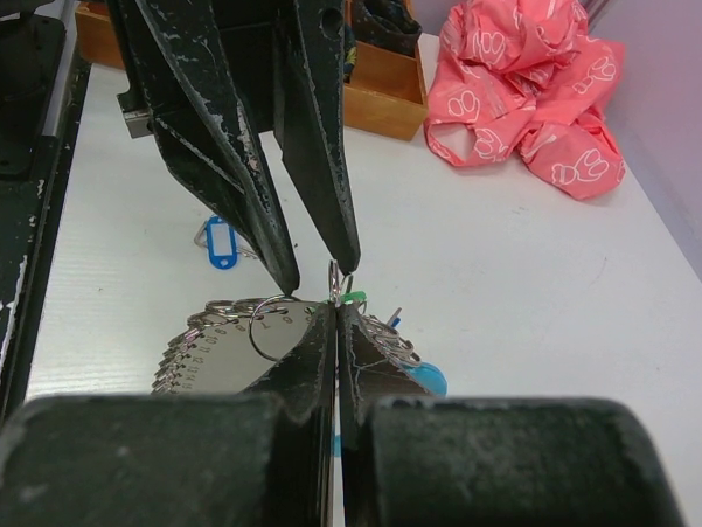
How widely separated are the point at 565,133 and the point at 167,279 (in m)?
0.47

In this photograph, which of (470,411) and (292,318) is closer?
(470,411)

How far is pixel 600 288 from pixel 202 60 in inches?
19.39

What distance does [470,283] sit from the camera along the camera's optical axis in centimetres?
43.8

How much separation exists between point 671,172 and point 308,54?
26.08 inches

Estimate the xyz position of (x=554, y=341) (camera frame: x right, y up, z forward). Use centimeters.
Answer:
(19.2, -7.4, 43.3)

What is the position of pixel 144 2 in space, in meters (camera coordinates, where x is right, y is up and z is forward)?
(-0.054, 0.068, 0.116)

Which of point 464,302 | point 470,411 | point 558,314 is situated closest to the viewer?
point 470,411

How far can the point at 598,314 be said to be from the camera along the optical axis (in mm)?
473

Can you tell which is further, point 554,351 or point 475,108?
point 475,108

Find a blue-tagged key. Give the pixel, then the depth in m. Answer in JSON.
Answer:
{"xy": [217, 242], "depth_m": 0.363}

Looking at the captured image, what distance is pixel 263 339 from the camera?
0.506 ft

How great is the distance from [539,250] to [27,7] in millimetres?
495

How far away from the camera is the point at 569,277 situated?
1.606 feet

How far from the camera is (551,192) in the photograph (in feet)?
1.86

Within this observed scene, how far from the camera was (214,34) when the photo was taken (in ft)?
0.42

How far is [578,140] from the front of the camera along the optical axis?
21.29 inches

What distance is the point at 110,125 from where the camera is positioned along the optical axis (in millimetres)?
396
